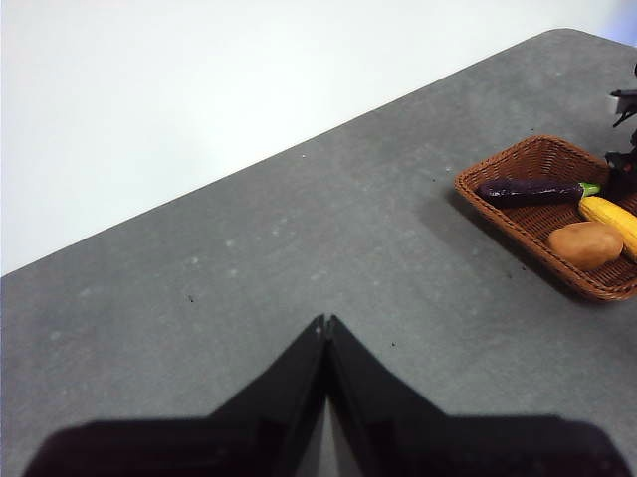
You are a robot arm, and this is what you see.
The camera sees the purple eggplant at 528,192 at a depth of 26.4 inches.
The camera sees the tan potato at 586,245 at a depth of 22.1 inches.
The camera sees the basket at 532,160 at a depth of 29.4 inches.
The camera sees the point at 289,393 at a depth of 3.4 inches.
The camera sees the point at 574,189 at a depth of 26.2 inches.
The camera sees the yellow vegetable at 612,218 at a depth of 24.2 inches.
